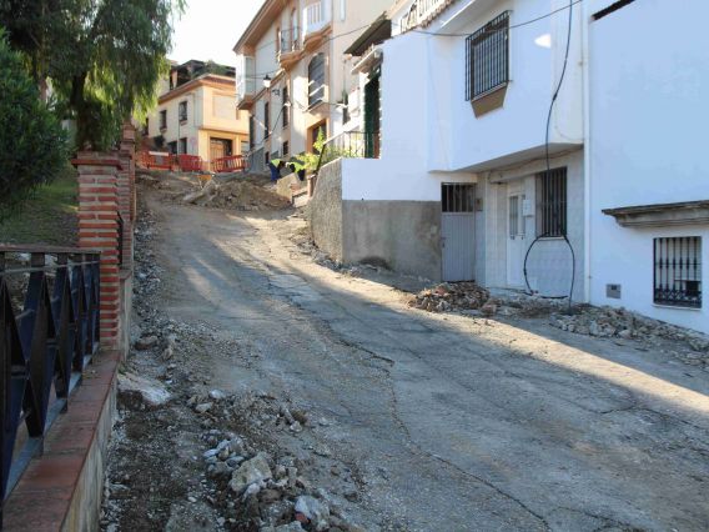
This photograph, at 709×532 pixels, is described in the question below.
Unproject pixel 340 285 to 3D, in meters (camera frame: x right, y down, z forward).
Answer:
(-0.25, 0.34, 11.21)

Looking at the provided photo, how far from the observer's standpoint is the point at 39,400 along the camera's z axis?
2.83m

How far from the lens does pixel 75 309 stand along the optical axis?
3.85m

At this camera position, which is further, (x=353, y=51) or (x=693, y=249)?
(x=353, y=51)

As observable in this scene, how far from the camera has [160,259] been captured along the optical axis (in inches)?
471

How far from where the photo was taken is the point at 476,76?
1248cm

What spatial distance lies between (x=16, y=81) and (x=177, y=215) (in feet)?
37.6

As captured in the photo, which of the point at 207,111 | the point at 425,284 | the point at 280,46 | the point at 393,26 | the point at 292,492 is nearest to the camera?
the point at 292,492

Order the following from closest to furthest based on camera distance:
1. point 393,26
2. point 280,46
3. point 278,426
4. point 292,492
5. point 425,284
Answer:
point 292,492 < point 278,426 < point 425,284 < point 393,26 < point 280,46

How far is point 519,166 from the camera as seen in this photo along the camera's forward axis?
40.4 ft

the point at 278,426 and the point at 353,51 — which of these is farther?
the point at 353,51

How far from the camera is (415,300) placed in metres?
10.2

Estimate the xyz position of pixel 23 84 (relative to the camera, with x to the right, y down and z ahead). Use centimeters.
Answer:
(-328, -180, 648)

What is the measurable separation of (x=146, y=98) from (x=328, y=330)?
710cm

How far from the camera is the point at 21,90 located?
637 centimetres

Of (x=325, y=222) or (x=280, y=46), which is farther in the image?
(x=280, y=46)

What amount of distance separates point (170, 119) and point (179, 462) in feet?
137

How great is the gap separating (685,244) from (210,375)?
6.38 metres

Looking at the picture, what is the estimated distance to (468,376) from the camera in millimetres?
6598

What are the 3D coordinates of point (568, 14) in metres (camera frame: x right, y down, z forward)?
(3.37, -3.96, 10.08)

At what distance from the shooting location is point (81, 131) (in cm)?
1220

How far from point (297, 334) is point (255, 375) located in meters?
1.83

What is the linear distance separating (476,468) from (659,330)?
513 centimetres
